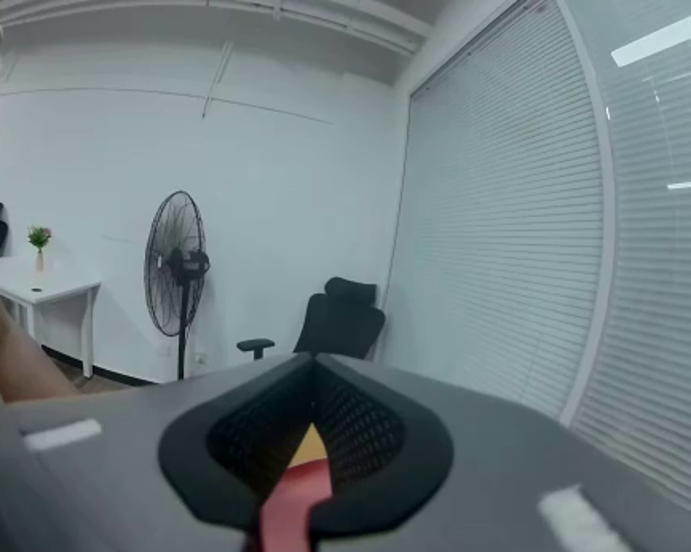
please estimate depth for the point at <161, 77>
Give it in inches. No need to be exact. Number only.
42
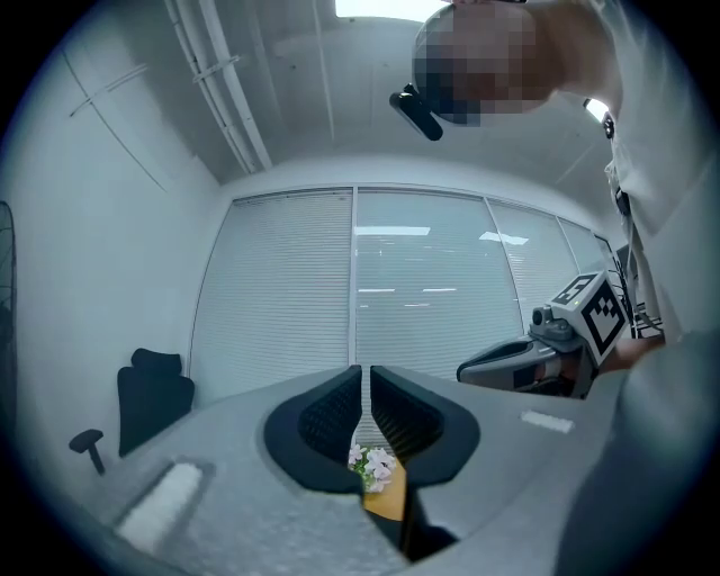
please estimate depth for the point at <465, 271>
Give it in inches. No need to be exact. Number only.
38
